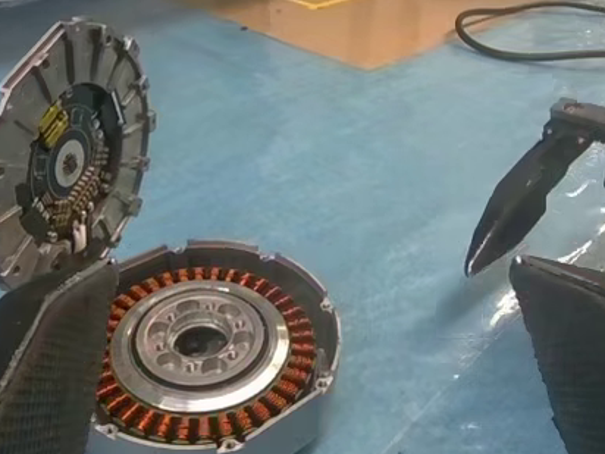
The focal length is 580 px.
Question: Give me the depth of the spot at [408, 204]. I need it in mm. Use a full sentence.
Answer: The spot at [408, 204] has a depth from the camera of 325 mm.

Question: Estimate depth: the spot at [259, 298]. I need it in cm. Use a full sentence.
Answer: The camera sees the spot at [259, 298] at a depth of 21.3 cm.

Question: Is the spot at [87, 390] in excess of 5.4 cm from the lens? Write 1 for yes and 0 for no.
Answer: 1

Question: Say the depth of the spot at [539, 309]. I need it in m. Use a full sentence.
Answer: The camera sees the spot at [539, 309] at a depth of 0.097 m.

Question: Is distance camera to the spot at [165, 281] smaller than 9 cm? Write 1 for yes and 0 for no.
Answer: 0

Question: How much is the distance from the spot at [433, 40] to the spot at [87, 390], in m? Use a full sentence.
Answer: The direct distance between the spot at [433, 40] and the spot at [87, 390] works out to 0.548 m.

